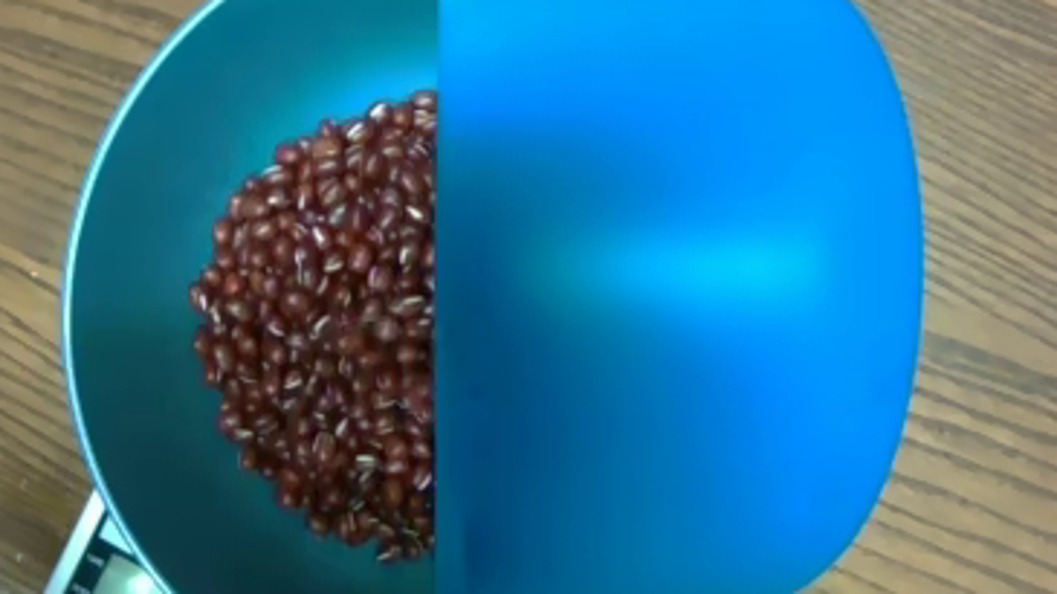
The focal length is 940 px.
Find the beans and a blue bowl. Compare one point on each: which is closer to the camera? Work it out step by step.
Beans: at (317, 320), depth ≈ 22.8 cm
Blue bowl: at (137, 294), depth ≈ 20.6 cm
Compare the depths: 20.6 < 22.8
Closer: blue bowl
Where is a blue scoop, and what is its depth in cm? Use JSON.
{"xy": [673, 265], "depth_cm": 8.6}
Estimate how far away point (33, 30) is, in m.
0.29
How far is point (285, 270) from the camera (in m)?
0.23
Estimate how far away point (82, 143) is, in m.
0.29
